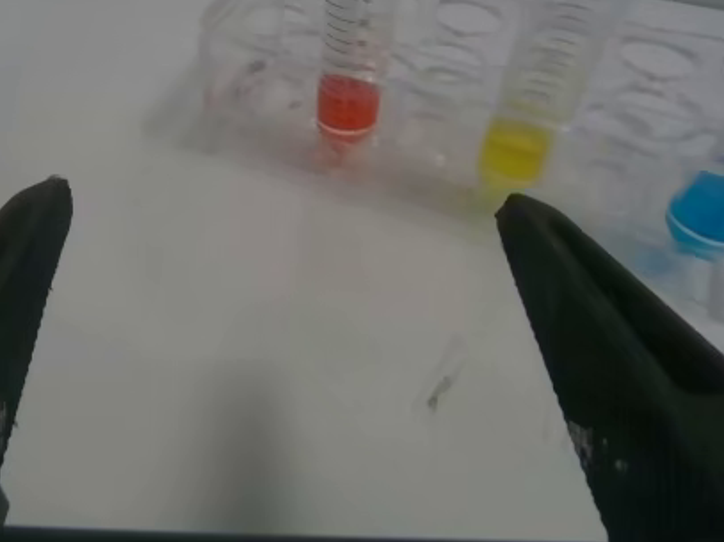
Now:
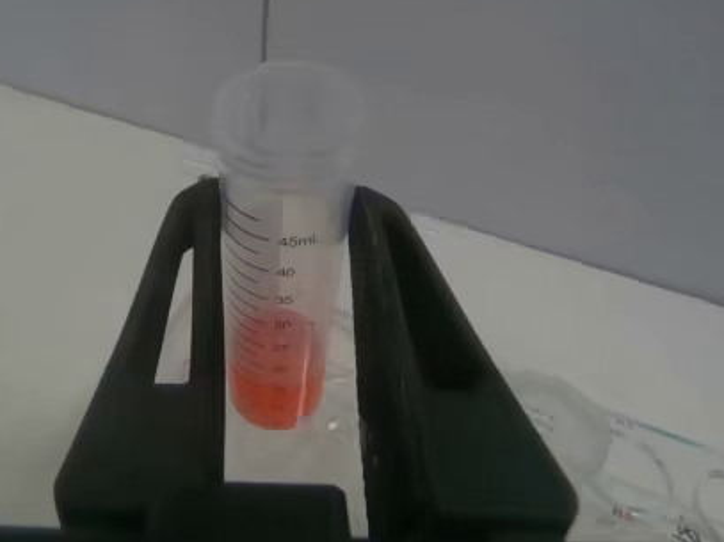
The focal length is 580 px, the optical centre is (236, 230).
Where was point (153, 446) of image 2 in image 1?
on the gripper
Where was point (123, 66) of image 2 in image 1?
out of view
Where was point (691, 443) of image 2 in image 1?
[698, 112]
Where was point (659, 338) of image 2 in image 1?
[673, 43]
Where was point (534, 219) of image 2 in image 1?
out of view
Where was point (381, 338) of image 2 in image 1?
on the gripper
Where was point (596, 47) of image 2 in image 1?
out of view
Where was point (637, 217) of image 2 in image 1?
out of view
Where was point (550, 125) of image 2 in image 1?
out of view
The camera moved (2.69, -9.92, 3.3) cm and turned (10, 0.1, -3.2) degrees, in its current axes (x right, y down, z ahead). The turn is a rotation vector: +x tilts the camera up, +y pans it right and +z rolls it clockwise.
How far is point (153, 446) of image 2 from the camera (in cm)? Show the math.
Same point in image 1: it moves with the camera, so can't triangulate
Estimated depth ≈ 7.2 cm
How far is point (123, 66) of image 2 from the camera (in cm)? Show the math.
Same point in image 1: out of view, so can't triangulate
Estimated depth ≈ 46.2 cm
